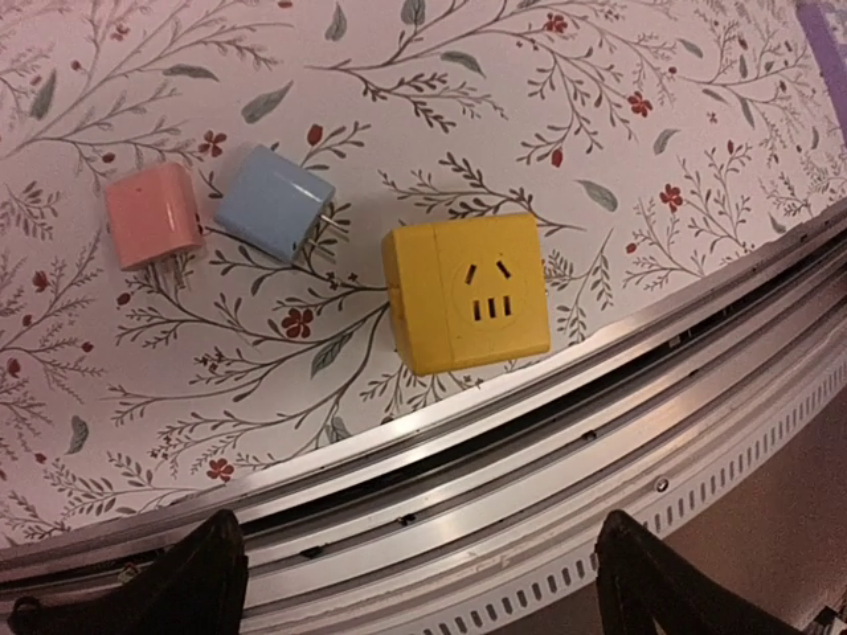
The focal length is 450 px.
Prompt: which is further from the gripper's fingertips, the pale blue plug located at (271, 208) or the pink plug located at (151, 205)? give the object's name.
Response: pink plug

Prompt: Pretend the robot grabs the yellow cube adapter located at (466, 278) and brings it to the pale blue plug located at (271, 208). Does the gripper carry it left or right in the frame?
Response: left

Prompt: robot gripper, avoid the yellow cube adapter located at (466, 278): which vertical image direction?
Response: down

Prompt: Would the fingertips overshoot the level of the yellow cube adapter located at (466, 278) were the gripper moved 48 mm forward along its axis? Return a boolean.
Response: False

